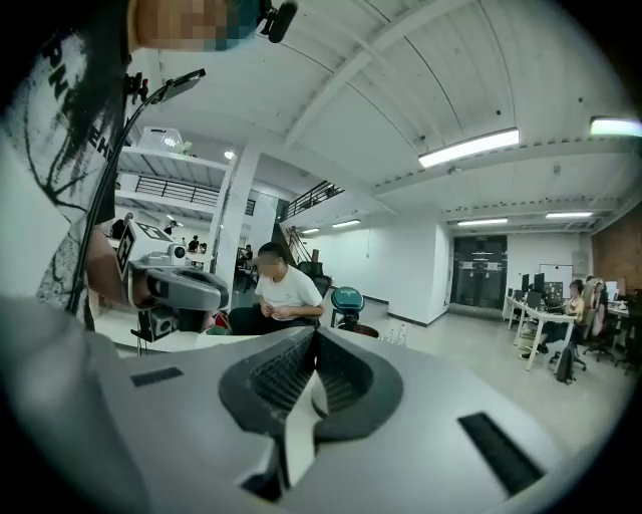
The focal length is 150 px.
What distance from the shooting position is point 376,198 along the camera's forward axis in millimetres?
3157

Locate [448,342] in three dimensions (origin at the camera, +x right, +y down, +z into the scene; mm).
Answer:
(2400, 1632, 2069)

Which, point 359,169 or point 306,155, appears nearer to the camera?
point 306,155

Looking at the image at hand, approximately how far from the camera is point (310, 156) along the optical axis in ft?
7.459

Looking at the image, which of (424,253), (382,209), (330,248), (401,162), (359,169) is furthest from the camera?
(330,248)

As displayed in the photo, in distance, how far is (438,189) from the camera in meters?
2.482

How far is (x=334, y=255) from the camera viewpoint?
5727 millimetres

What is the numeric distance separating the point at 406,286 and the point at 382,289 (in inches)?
27.64

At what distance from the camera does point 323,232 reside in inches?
254.01

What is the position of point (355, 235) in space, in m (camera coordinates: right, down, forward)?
(1.219, -0.667, 5.035)

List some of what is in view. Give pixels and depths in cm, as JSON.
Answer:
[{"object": "teal lid", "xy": [347, 298], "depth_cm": 39.2}]

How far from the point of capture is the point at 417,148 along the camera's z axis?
1689mm

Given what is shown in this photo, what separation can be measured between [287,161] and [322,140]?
63.1cm

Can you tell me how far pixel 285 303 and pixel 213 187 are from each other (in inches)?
66.65

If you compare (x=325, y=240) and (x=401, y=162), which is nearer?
(x=401, y=162)

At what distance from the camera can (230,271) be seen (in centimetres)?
161.1

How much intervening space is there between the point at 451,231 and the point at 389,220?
95.43 inches

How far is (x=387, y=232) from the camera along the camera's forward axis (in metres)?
4.019
